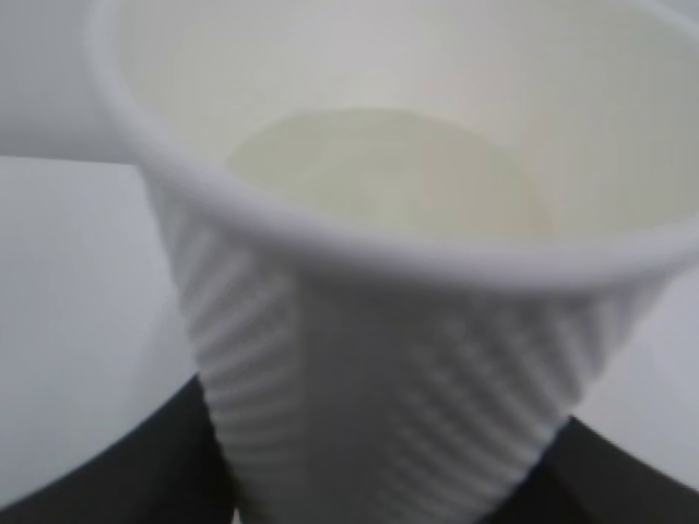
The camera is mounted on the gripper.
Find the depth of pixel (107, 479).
approx. 6.8 cm

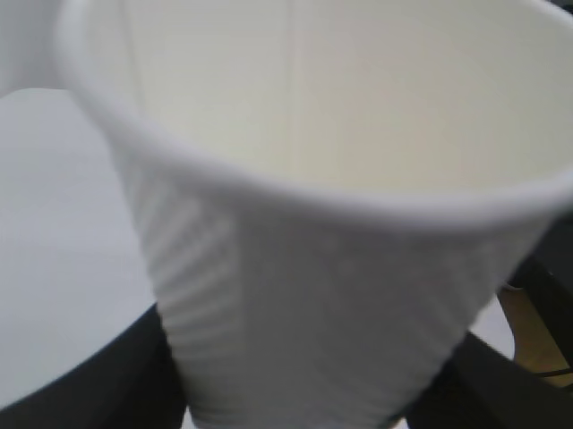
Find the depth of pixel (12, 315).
approx. 30.0 cm

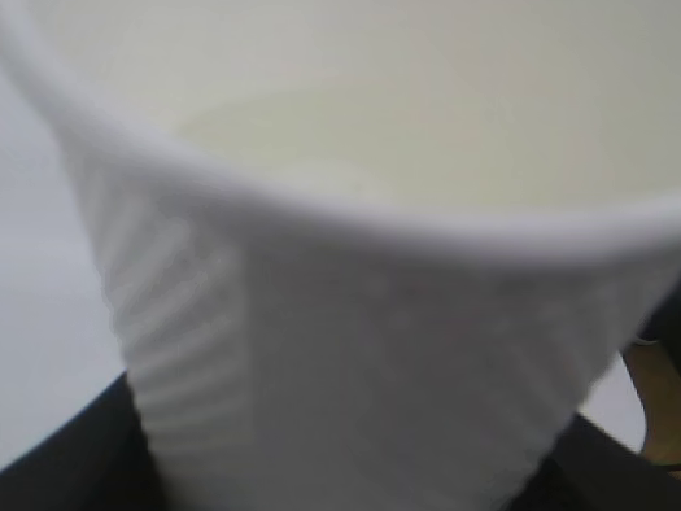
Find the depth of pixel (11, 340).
approx. 32.1 cm

